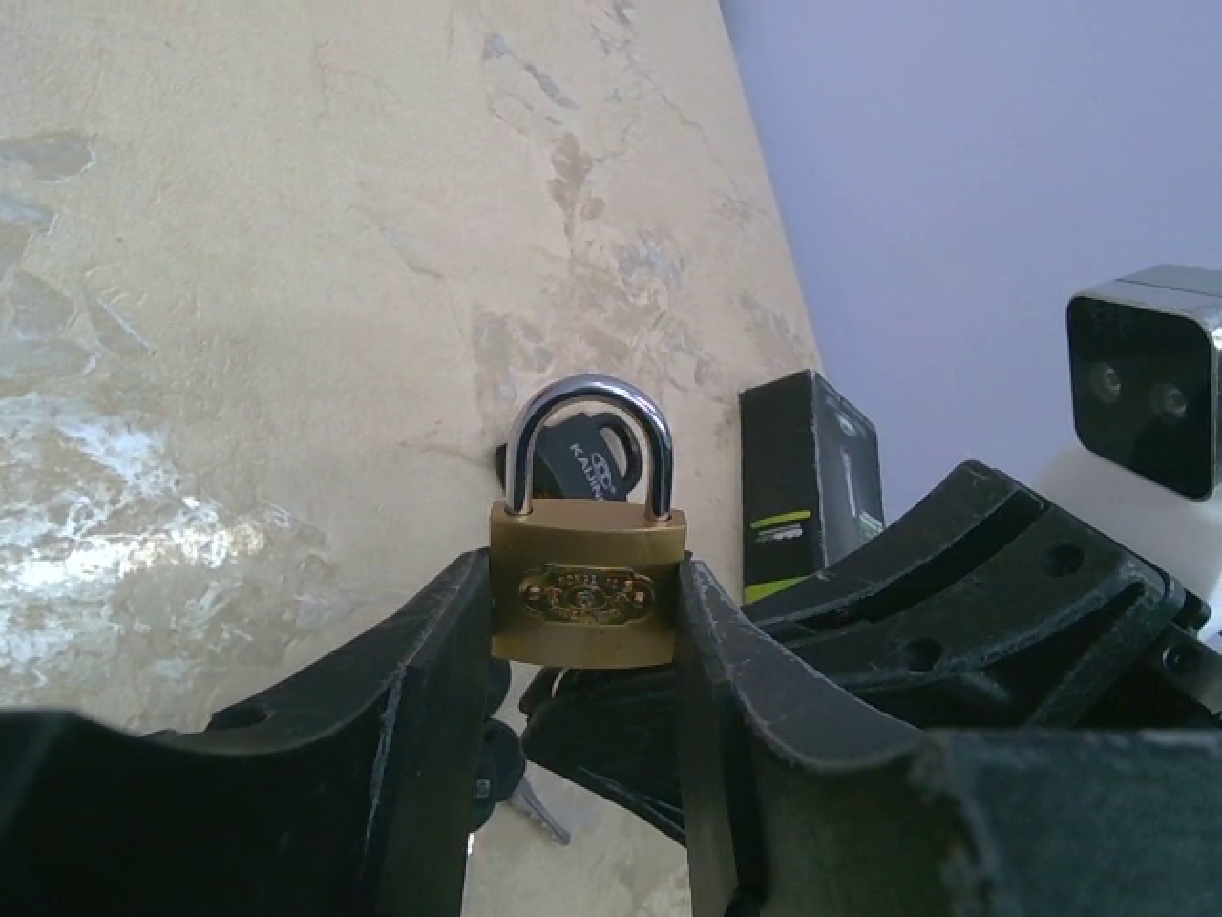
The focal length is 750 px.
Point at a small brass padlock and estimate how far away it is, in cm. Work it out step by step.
Pixel: (583, 568)
Opposite edges: (582, 667), (595, 375)
Size in the image = sqrt((595 - 582)^2 + (667 - 375)^2) = 292 px
Real size: about 5.7 cm
Distance from the camera = focal length * real size / size in the image = 750 * 5.7 / 292 = 14.6 cm
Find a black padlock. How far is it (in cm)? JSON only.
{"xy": [575, 459], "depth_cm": 32.0}
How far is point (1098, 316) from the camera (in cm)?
16.4
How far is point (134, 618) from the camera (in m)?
0.20
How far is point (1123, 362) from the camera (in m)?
0.16
